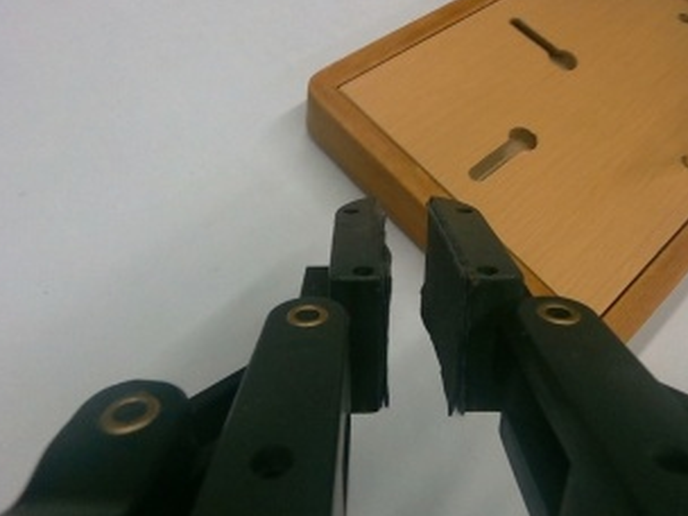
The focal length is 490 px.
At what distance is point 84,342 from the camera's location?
5.25 inches

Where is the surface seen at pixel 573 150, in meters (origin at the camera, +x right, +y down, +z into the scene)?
(0.074, -0.035, 0.155)

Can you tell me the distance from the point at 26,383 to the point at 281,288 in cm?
6.9

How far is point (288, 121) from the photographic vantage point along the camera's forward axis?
0.175 meters

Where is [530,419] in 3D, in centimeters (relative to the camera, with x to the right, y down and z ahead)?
(2.8, 2.4, 7.1)

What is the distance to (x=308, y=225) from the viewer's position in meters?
0.157

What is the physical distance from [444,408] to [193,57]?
151mm

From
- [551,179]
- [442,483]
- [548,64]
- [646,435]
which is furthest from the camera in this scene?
[548,64]

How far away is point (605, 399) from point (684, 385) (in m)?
0.114

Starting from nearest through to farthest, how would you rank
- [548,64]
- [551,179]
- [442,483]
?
[442,483], [551,179], [548,64]

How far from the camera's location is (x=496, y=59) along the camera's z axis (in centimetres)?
17.0

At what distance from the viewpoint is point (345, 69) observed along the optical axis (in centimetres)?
16.2

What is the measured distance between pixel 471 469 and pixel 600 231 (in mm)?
79

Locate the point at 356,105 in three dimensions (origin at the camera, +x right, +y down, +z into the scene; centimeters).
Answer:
(0.4, -4.8, 15.5)

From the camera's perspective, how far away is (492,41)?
0.571 ft

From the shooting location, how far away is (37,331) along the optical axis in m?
0.133

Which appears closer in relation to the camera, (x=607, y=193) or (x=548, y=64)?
(x=607, y=193)

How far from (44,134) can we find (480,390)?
15.7 cm

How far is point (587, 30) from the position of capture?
0.599ft

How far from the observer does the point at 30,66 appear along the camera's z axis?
17.5cm

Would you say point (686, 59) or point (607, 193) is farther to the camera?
point (686, 59)

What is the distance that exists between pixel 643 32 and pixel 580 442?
0.193m
